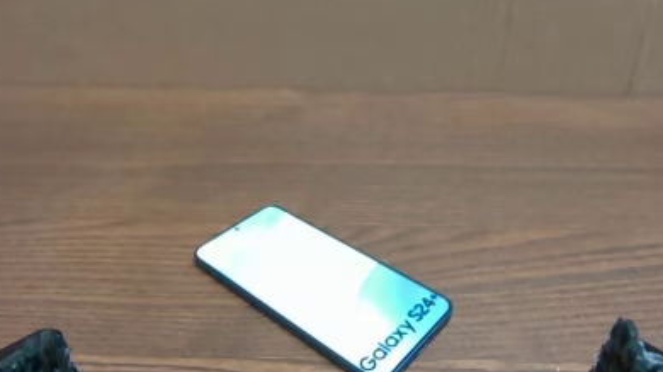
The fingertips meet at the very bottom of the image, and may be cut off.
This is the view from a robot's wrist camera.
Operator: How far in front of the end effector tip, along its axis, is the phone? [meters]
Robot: Roughly 0.19m
